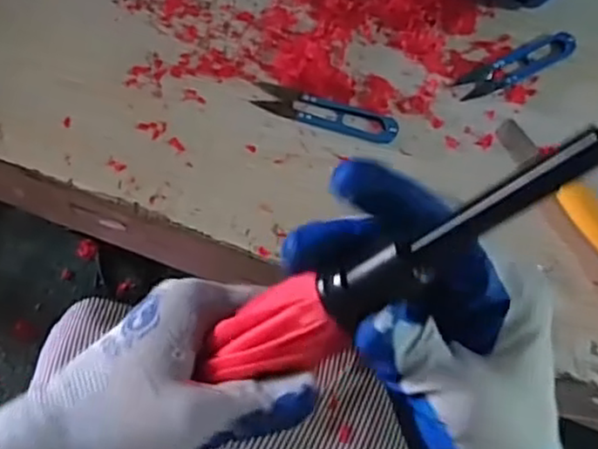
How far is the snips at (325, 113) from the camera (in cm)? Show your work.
Edge pixels: (254, 99), (395, 139)
Actual size ≈ 11.7 cm
Apparent size = sqrt((395 - 254)^2 + (139 - 99)^2) = 147 px
Focal length ≈ 680 px
Depth = focal length * actual size / apparent size = 680 * 11.7 / 147 = 54.1 cm
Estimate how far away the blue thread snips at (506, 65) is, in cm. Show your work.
Edge pixels: (461, 95), (576, 39)
Actual size ≈ 10.8 cm
Apparent size = sqrt((576 - 461)^2 + (95 - 39)^2) = 128 px
Depth = focal length * actual size / apparent size = 680 * 10.8 / 128 = 57.4 cm
